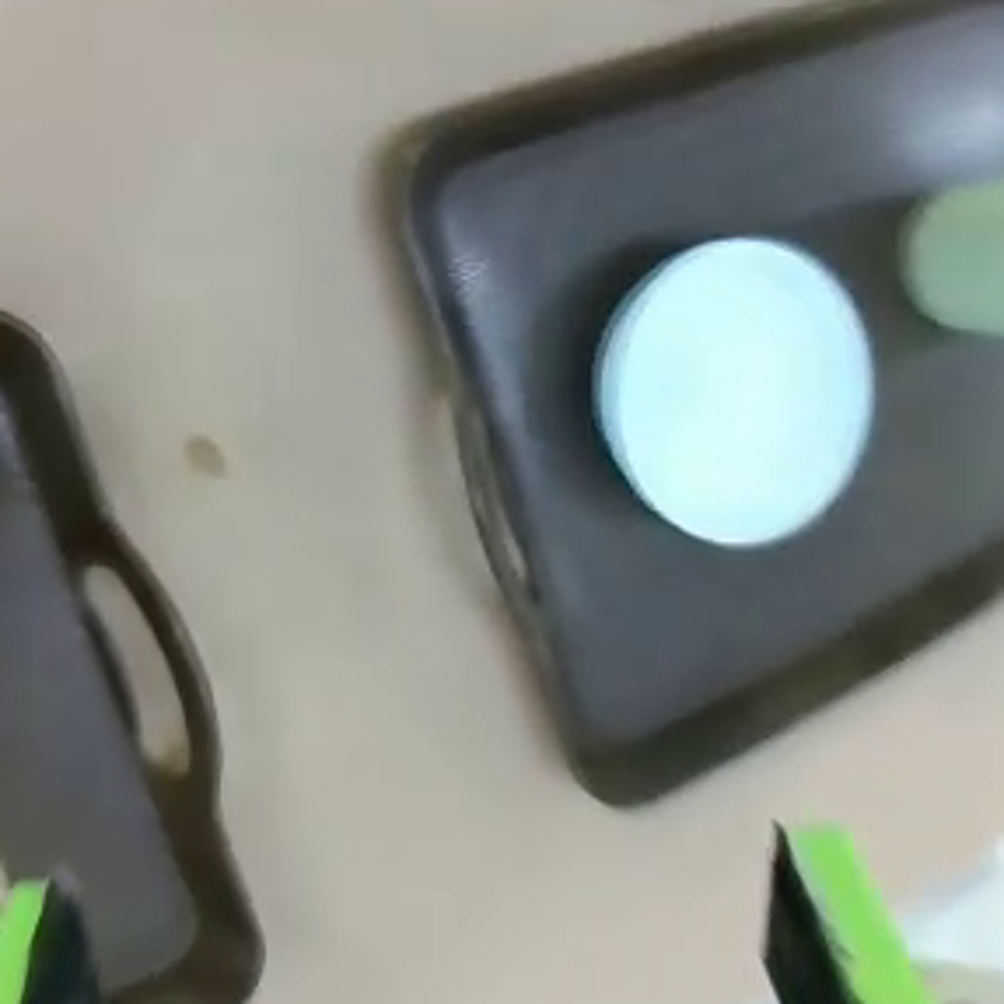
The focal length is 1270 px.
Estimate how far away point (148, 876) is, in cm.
47.4
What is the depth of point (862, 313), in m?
0.533
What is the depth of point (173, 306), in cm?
45.7
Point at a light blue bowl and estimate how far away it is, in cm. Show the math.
Location: (732, 362)
Edges: (734, 239), (734, 543)
Size in the image = 543 − 239 = 304 px
True size ≈ 11.5 cm
Depth = focal length × true size ÷ size in the image = 1270 × 11.5 ÷ 304 = 48.0 cm
